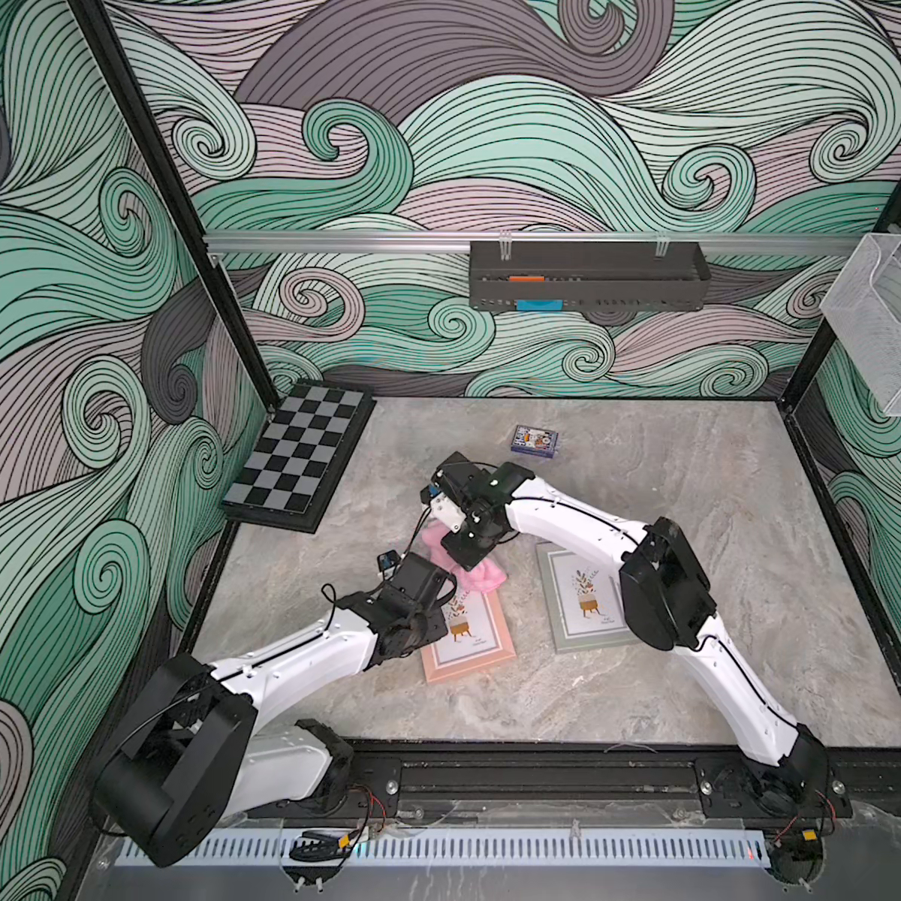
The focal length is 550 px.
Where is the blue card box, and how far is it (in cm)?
(527, 441), 113.9 cm
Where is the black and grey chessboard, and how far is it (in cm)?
(288, 480), 104.6 cm
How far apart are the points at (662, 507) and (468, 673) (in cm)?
47.3
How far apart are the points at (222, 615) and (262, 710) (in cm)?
52.9
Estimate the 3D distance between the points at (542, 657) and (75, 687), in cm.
63.8
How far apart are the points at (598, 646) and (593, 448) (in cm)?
42.4
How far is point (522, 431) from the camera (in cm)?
115.7
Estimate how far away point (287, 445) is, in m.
1.11
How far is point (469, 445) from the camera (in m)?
1.16
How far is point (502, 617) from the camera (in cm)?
89.2
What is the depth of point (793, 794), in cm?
64.3
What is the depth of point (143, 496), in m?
0.84
